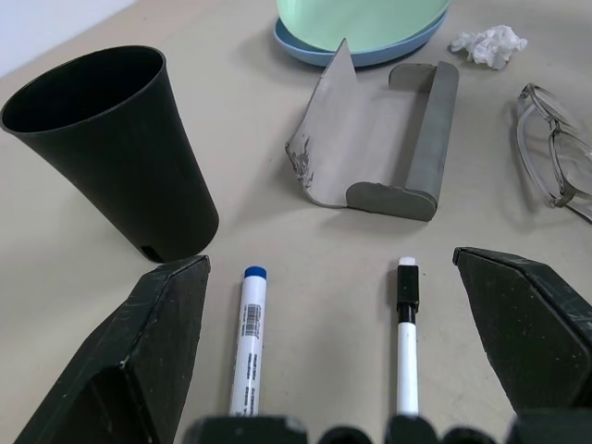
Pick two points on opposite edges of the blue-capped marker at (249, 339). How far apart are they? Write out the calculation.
Actual size ≈ 1.2 cm
Opposite edges: (238, 339), (262, 341)
Apparent size = √((262 − 238)² + (341 − 339)²) = 24 px
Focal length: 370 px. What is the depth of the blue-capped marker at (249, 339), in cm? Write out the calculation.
Distance from the camera = focal length × actual size ÷ apparent size = 370 × 1.2 ÷ 24 = 18.5 cm
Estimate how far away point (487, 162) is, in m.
0.245
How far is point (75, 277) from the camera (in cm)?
23.7
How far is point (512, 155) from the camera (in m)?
0.246
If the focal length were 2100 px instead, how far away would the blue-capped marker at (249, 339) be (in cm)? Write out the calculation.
Distance from the camera = focal length × actual size ÷ apparent size = 2100 × 1.2 ÷ 24 = 105.0 cm
